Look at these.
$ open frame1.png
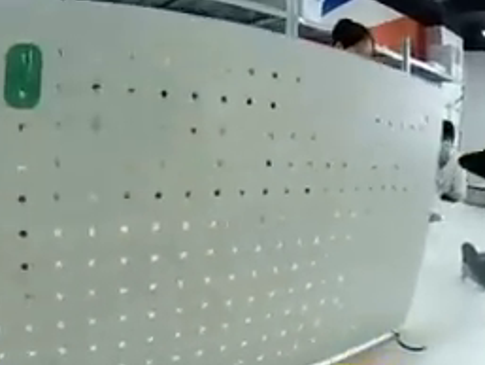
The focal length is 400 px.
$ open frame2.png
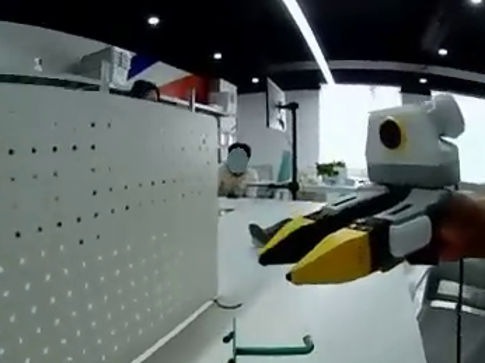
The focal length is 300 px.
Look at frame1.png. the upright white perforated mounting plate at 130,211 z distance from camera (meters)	0.292
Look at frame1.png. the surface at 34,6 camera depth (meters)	0.225
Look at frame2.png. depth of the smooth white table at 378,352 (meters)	0.379
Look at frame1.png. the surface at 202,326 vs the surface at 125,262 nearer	surface at 125,262
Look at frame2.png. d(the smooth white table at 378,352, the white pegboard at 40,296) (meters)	0.477
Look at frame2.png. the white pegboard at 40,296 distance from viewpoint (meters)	0.230
